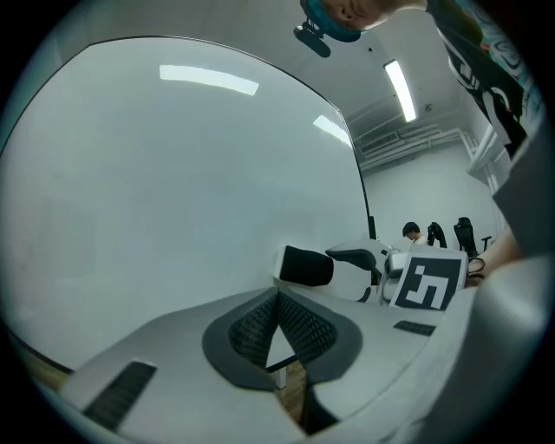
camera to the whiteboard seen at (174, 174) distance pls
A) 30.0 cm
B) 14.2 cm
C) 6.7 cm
B)
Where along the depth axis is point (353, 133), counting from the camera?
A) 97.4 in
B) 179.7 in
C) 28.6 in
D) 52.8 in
A)
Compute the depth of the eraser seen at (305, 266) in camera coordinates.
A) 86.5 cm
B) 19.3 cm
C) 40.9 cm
B)
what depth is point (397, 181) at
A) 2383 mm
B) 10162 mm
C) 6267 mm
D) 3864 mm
A)
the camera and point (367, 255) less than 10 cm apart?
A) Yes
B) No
B)
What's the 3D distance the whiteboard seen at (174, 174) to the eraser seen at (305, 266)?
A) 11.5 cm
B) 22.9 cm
B)
